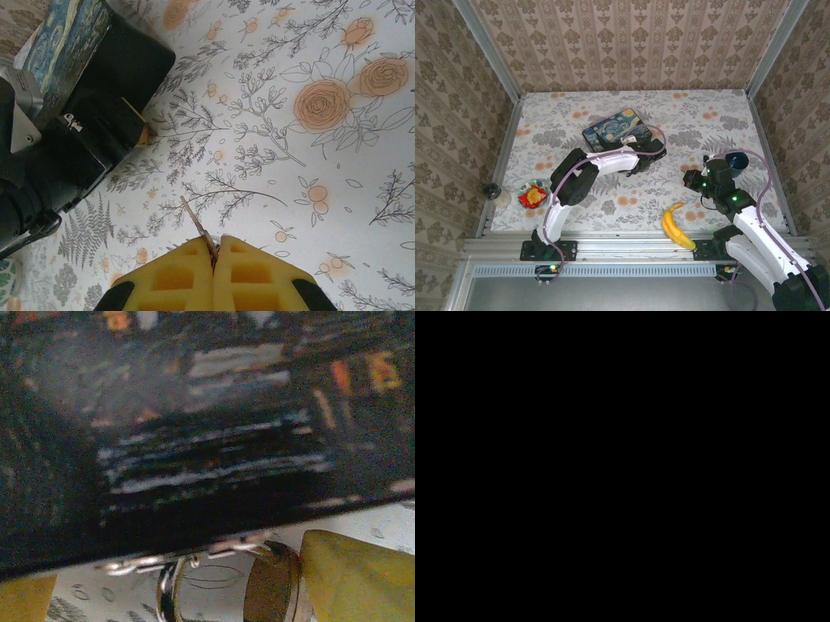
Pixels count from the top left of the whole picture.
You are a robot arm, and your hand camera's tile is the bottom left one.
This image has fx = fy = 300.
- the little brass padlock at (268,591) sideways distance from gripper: right: 32 mm
